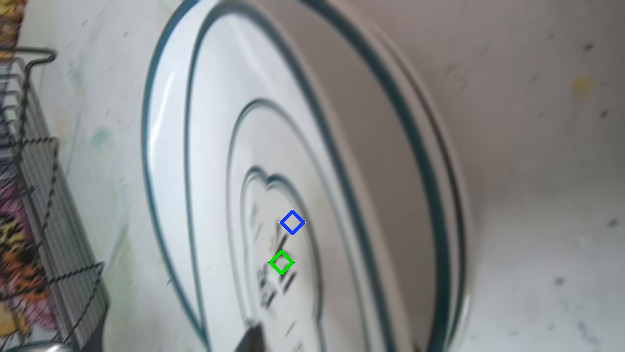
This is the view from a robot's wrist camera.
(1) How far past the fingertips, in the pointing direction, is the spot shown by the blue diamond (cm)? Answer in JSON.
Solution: {"estimate_cm": 3.1}
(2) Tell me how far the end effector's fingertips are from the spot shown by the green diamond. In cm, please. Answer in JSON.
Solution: {"estimate_cm": 3.4}
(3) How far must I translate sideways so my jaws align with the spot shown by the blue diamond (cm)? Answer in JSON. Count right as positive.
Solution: {"right_cm": -0.8}
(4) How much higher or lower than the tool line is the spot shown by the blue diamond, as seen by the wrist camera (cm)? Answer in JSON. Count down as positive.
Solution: {"down_cm": -1.3}
